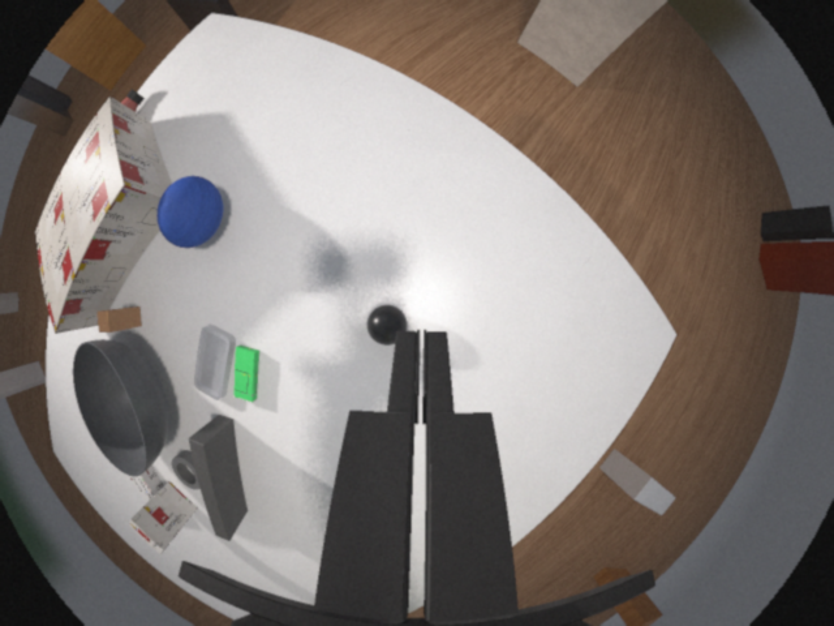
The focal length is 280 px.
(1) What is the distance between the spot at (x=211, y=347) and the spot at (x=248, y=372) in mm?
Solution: approx. 52 mm
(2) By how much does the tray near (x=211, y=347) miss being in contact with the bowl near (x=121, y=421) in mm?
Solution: approx. 47 mm
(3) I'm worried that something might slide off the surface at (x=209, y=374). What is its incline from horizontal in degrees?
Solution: approx. 1 deg
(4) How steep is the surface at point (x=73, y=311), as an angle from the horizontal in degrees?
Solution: approx. 90 deg
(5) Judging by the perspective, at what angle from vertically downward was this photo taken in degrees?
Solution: approx. 7 deg
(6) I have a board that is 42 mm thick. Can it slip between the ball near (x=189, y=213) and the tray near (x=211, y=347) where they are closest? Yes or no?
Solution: yes
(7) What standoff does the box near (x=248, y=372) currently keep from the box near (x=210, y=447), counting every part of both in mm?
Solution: approx. 33 mm
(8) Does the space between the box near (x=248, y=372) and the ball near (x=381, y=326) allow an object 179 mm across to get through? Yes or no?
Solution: no
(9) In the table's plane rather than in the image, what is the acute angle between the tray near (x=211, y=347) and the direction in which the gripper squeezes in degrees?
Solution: approx. 70 deg
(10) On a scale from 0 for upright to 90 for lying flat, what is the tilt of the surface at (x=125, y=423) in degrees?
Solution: approx. 35 deg
